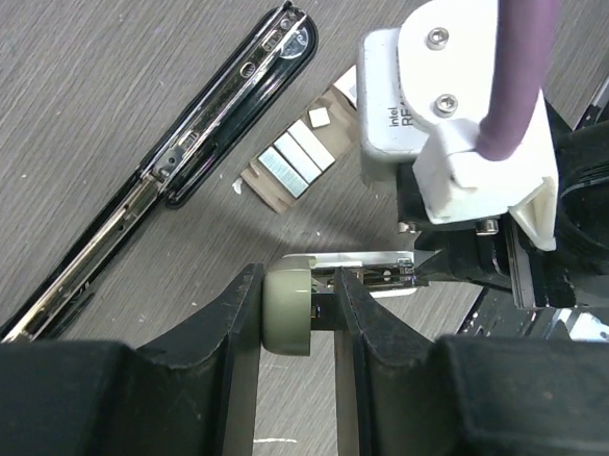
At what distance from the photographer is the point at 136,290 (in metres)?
0.261

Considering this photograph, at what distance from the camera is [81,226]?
0.255m

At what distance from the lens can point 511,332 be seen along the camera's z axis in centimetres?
30.9

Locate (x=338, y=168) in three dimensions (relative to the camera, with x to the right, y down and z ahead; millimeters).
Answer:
(24, -42, 285)

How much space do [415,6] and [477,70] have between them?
234 millimetres

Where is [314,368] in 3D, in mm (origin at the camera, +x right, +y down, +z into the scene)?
(7, 97, 282)

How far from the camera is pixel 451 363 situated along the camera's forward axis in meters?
0.038

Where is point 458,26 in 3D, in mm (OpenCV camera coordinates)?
(39, -51, 102)

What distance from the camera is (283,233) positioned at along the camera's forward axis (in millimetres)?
278

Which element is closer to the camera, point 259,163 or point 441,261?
point 441,261

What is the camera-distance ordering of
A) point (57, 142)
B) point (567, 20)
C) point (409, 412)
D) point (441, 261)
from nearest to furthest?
1. point (409, 412)
2. point (441, 261)
3. point (57, 142)
4. point (567, 20)

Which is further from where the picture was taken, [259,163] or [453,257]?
[259,163]

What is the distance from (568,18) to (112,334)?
406 mm

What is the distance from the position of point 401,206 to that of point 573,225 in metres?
0.071

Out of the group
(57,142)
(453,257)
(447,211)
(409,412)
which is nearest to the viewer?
(409,412)

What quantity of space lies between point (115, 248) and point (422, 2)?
0.269 m

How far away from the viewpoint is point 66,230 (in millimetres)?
253

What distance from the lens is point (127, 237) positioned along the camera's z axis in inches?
9.31

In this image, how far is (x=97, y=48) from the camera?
0.839ft

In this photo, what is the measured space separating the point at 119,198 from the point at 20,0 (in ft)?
0.464

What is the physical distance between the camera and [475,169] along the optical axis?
7.4 centimetres

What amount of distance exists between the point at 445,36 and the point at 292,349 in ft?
0.323

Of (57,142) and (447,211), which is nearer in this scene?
(447,211)
